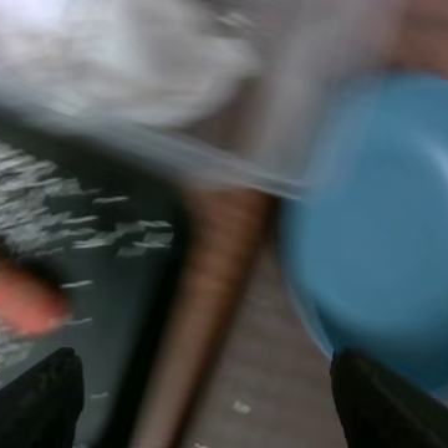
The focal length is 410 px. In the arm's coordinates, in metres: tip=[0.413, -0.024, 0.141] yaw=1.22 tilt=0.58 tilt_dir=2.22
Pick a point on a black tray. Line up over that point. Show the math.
Black tray: pixel (128, 298)
Spot straight below the gripper: (117, 288)
Offset right in the picture ≈ 0.007 m
Offset up in the picture ≈ -0.006 m
Picture right, in the arm's axes = (cos(yaw), sin(yaw)) = (cos(1.22), sin(1.22)) = (0.344, 0.939)
Picture up, in the arm's axes = (-sin(yaw), cos(yaw)) = (-0.939, 0.344)
Move = offset right · picture right + offset up · picture up = 0.007 · (0.344, 0.939) + (-0.006) · (-0.939, 0.344) = (0.008, 0.005) m
Target = tip + move = (0.413, -0.024) + (0.008, 0.005) = (0.421, -0.019) m
Distance to move = √(0.008² + 0.005²) = 0.009 m
Lined up before the move (within 0.02 m)? 0.009 < 0.02, so yes
